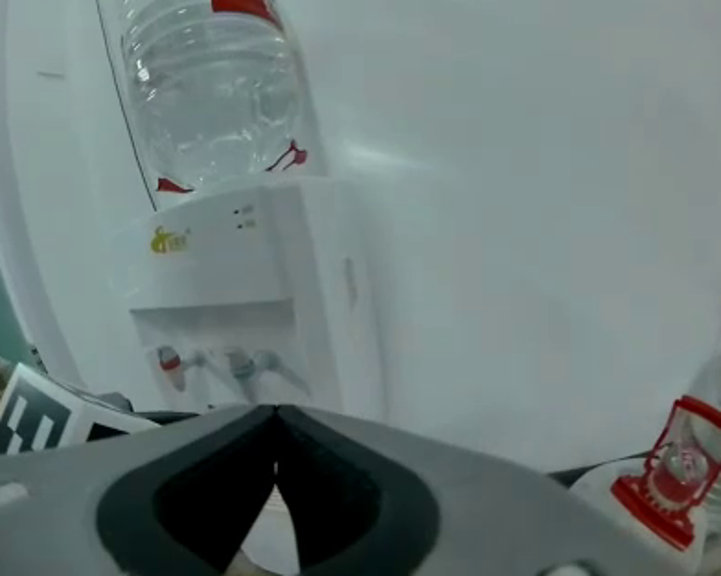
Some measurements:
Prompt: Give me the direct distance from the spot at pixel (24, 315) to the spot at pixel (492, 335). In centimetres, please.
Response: 109.1 centimeters

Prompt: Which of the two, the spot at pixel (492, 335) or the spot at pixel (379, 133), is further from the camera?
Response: the spot at pixel (492, 335)

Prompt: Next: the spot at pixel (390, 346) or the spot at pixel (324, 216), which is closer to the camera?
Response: the spot at pixel (324, 216)

